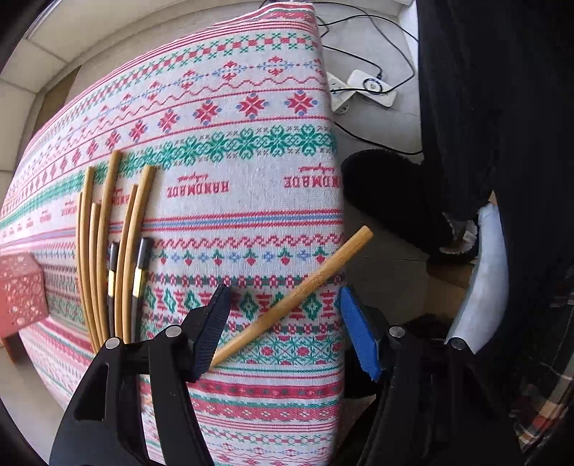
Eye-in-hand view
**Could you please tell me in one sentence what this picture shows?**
A dark gripper is positioned over a slim tan stick on a patterned cloth, with more thin sticks lying in a group nearby.

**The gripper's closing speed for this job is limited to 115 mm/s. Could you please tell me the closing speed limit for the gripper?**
115 mm/s

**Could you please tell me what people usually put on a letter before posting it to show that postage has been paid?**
A postage stamp

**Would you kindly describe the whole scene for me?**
A table is covered with a cloth patterned in red, green and blue on a pale background, and several thin tan sticks lie on it along with slim black-and-white pieces. Two dark gripper fingers reach in from the bottom near one stick that lies apart from the rest. Beyond the table edge, there are cables on the floor and dark clothing on the right.

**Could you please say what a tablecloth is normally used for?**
Covering and protecting a table

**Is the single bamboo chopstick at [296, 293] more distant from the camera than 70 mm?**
Yep

